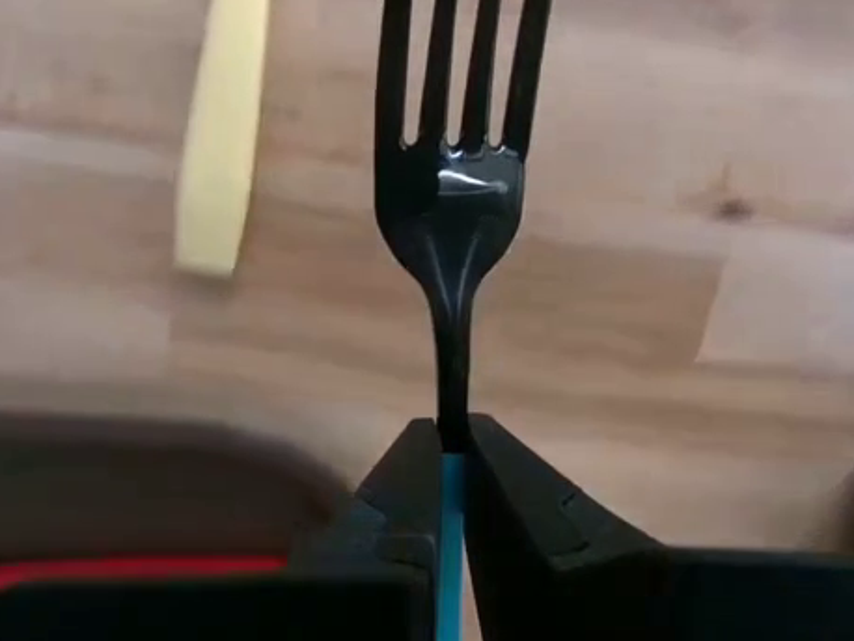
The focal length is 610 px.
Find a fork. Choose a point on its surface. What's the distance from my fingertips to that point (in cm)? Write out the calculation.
Where the fingertips would meet: at (445, 438), depth: about 10.9 cm
Fork: at (448, 185), depth: about 9.6 cm
Ahead = object depth - fingertip depth = 9.6 - 10.9 = -1.3 cm
Right of the fingertips: about -0.1 cm
Down from the fingertips: about -4.2 cm
Total distance = sqrt(ahead^2 + right^2 + down^2) = sqrt((-1.3)^2 + (-0.1)^2 + (-4.2)^2) = 4.4 cm
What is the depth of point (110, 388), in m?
0.20
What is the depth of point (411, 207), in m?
0.10
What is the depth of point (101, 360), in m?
0.19
